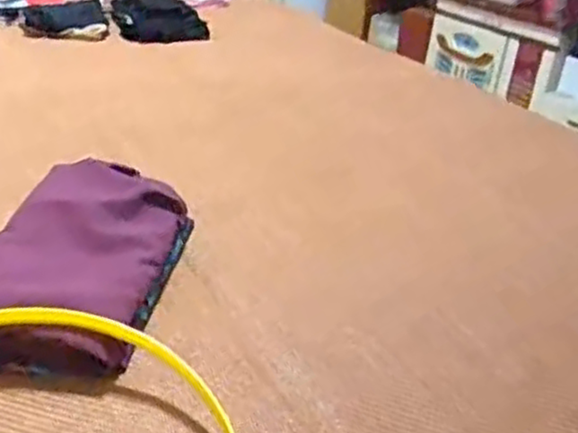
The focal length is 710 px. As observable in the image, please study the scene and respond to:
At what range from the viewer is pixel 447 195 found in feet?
3.283

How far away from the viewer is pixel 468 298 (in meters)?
0.787

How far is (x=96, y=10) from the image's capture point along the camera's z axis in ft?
5.121

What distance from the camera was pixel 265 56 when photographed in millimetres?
1413

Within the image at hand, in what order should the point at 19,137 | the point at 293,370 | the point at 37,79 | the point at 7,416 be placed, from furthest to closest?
the point at 37,79 → the point at 19,137 → the point at 293,370 → the point at 7,416

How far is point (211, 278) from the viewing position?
2.548 ft

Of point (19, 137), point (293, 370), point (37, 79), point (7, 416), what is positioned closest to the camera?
point (7, 416)

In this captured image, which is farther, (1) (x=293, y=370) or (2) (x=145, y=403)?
(1) (x=293, y=370)

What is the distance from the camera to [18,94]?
119.1 cm

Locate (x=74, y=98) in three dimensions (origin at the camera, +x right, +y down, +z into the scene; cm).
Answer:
(-36.3, -19.8, 119.7)

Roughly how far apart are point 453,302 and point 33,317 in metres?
0.451

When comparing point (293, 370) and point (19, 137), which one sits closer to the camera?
point (293, 370)

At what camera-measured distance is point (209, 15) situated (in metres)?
1.655

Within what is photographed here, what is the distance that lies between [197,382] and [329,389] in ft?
0.417

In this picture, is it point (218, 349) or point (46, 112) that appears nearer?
point (218, 349)

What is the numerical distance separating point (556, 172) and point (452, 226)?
1.915ft

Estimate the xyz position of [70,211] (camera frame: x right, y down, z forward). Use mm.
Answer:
(-233, -5, 746)

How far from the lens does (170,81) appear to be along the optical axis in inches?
50.80

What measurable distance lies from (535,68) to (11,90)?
6.017ft

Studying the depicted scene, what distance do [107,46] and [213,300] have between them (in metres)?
0.935

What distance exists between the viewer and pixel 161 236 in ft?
2.496

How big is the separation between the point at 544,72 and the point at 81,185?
204.0 centimetres

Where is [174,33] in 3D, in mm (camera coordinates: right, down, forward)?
(-244, -384, 1513)
